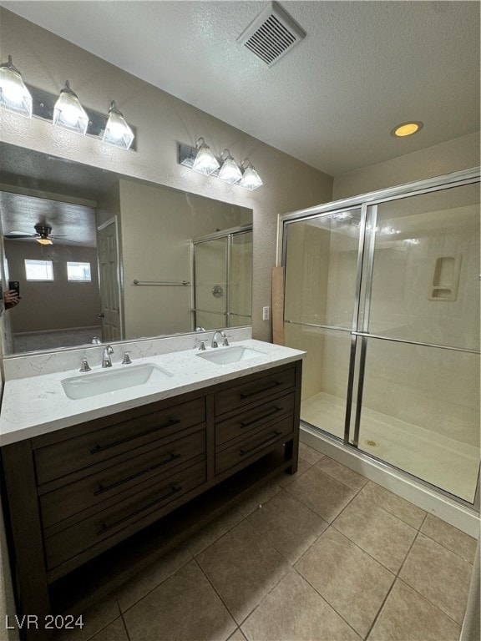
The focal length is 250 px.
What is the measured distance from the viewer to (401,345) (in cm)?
241

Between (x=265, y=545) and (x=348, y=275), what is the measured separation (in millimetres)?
2324

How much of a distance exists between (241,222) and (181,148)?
2.08 ft

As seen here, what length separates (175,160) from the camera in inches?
63.0

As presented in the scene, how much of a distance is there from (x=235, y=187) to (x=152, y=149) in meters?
0.63

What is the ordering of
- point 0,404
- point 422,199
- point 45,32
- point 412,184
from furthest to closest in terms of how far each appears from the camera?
point 422,199, point 412,184, point 45,32, point 0,404

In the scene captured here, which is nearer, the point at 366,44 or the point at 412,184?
the point at 366,44

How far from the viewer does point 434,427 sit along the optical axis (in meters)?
2.25

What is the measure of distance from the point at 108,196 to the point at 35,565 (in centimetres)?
159

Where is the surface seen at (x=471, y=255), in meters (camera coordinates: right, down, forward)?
(1.82, -0.51, 2.01)

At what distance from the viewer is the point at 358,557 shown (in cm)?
126

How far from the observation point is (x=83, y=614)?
1.02m

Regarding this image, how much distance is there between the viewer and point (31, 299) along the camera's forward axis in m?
1.24

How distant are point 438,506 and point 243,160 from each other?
2.60 m

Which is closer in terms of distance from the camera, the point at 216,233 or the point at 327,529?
the point at 327,529

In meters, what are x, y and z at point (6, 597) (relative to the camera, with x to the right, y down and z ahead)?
(-0.70, 0.83, 0.76)

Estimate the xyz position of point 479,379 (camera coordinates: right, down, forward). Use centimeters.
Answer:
(188, 46, 200)

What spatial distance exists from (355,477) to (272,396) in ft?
3.08

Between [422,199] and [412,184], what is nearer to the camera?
[412,184]

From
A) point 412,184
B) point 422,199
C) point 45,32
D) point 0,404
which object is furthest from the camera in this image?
point 422,199

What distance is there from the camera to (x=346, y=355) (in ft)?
8.75

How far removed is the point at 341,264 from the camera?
2688 mm

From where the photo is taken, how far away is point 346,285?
2658mm
